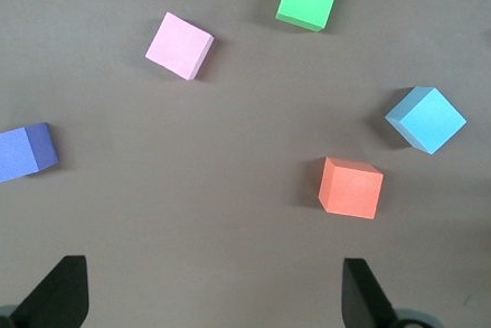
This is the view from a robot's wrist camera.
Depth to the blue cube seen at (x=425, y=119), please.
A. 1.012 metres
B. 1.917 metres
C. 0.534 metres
C.

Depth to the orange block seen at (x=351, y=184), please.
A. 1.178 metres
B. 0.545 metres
B.

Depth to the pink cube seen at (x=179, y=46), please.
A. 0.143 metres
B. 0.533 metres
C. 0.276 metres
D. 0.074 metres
B.

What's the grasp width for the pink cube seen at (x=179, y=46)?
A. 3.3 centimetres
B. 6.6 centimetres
B.

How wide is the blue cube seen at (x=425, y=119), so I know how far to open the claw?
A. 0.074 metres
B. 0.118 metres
A.

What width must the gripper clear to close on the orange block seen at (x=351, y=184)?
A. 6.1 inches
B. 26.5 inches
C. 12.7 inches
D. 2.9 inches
D.

